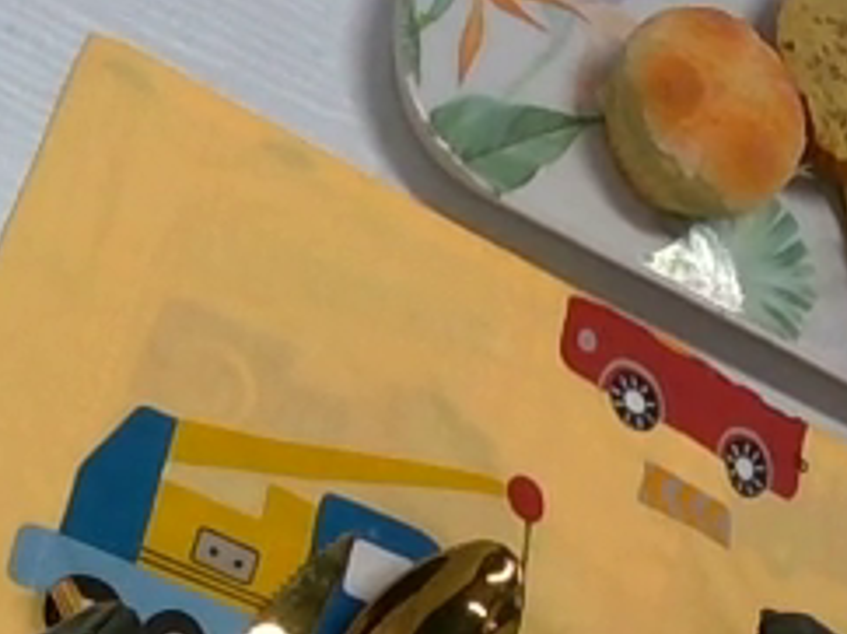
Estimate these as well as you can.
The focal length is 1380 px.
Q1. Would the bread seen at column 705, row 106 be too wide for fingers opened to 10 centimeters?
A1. no

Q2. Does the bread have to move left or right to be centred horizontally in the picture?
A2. left

